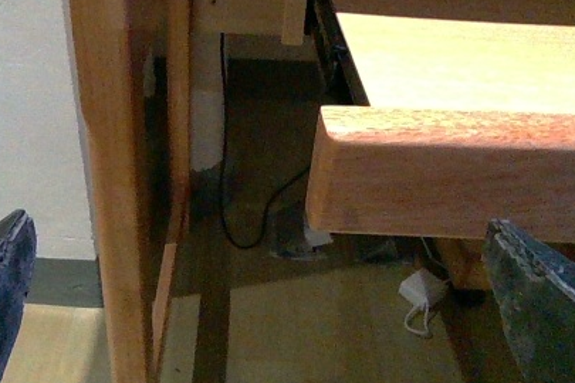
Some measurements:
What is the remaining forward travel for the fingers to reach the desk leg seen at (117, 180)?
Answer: roughly 10.7 inches
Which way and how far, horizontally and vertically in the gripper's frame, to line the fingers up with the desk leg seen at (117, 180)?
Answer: 3.0 inches left; 7.4 inches down
